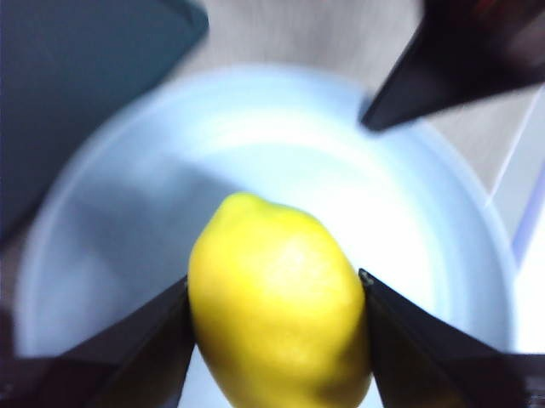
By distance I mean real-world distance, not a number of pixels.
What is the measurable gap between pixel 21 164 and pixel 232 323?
0.759 ft

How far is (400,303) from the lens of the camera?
4.07 inches

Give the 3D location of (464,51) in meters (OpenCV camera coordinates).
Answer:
(0.064, -0.053, 0.135)

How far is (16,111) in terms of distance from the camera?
27.0 cm

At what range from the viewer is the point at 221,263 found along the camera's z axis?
10.4cm

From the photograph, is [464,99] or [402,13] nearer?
[464,99]

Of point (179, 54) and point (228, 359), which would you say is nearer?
point (228, 359)

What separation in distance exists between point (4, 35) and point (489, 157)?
386 millimetres

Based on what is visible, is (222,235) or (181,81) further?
(181,81)

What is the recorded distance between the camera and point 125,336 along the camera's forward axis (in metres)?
0.087

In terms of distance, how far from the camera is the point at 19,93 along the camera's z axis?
274mm

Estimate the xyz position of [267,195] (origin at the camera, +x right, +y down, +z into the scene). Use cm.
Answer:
(-0.8, -0.6, 26.7)

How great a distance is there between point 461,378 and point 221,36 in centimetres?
30.6

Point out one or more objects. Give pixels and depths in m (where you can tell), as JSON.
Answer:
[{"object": "plate", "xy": [281, 144]}, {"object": "lemon", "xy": [278, 309], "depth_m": 0.097}]

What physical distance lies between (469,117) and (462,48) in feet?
0.690

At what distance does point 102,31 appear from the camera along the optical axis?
0.299 meters

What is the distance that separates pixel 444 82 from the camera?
14.3cm

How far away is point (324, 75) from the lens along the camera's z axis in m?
0.315
